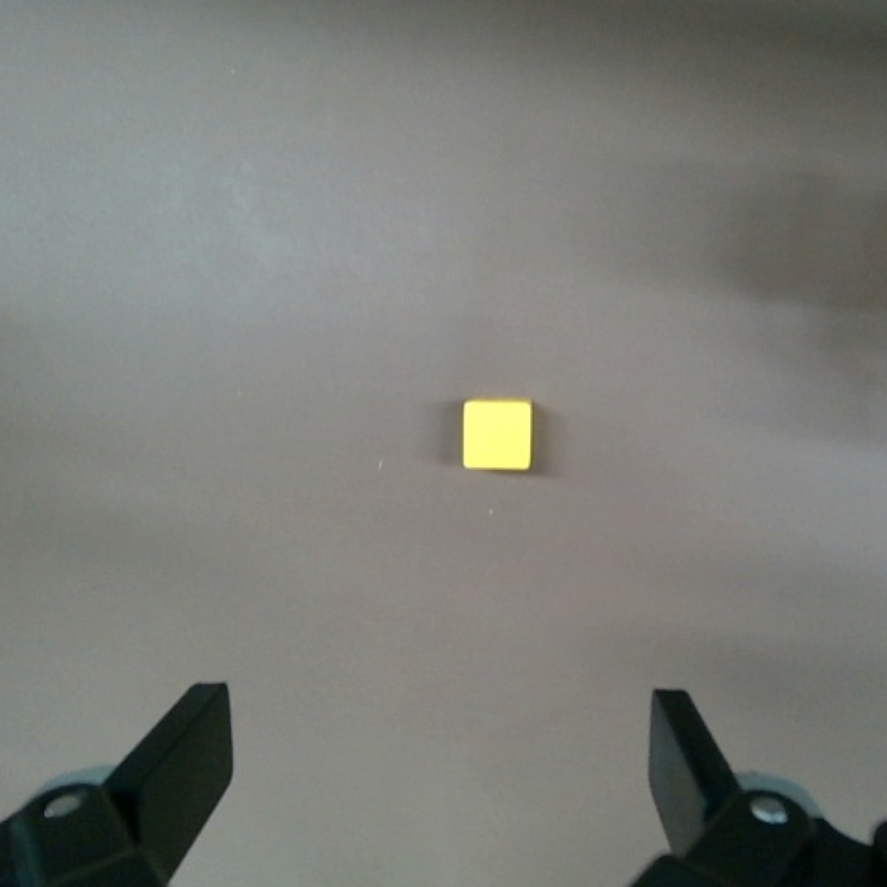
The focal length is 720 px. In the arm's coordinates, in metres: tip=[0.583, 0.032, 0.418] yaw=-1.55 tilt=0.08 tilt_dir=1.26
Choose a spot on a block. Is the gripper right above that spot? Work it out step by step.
Block: at (498, 437)
Spot straight below the gripper: (517, 472)
Error right in the picture ~ -0.012 m
Error up in the picture ~ 0.033 m
Picture right, in the arm's axes = (cos(yaw), sin(yaw)) = (cos(-1.55), sin(-1.55)) = (0.021, -1.000)
Picture up, in the arm's axes = (-sin(yaw), cos(yaw)) = (1.000, 0.021)
Move = error right * picture right + error up * picture up = -0.012 * (0.021, -1.000) + 0.033 * (1.000, 0.021) = (0.033, 0.013) m
Target = tip + move = (0.583, 0.032) + (0.033, 0.013) = (0.616, 0.045) m
Distance to move = sqrt(0.033**2 + 0.013**2) = 0.035 m
Lined up (within 0.02 m)? 0.035 >= 0.02, so no
